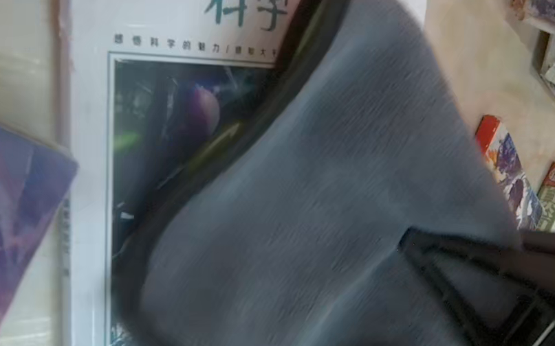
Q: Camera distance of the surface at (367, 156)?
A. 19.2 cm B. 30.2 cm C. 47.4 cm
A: A. 19.2 cm
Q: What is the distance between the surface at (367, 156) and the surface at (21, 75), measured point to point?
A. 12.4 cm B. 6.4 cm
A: A. 12.4 cm
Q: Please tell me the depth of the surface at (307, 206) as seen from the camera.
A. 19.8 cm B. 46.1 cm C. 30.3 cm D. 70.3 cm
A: A. 19.8 cm
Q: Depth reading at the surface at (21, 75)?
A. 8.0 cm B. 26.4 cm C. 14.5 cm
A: C. 14.5 cm
